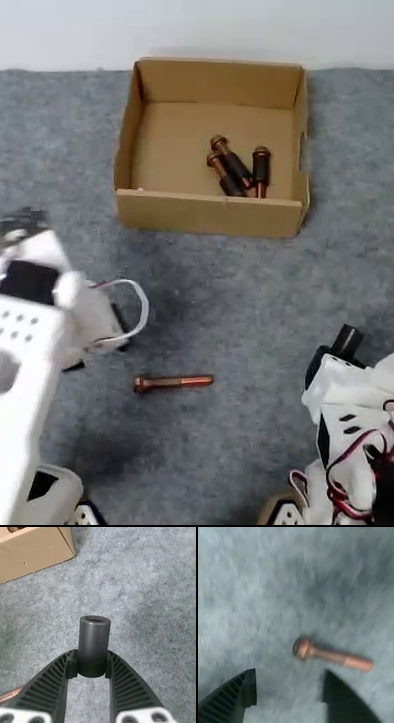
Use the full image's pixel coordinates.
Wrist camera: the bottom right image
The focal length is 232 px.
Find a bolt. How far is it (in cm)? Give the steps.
Location: (332, 656)
Edges: (293, 645), (367, 671)
Apparent size = √((367 - 293)² + (671 - 645)²) = 78 px
Actual size ≈ 7.2 cm
Depth = focal length · actual size / apparent size = 232 · 7.2 / 78 = 21.4 cm
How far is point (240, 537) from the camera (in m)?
0.166
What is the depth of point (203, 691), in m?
0.216
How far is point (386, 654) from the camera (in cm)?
20.8
